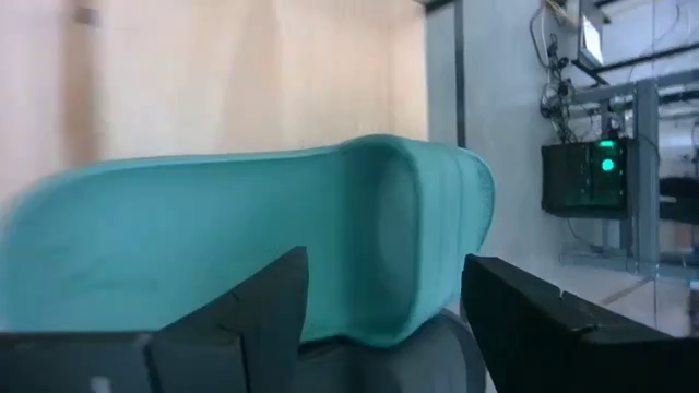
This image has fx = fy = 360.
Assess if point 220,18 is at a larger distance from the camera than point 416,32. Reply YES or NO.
YES

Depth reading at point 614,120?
about 2.47 m

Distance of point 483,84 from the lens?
about 2.06 m

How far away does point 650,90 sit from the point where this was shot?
about 2.19 m

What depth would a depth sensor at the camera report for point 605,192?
about 2.22 m

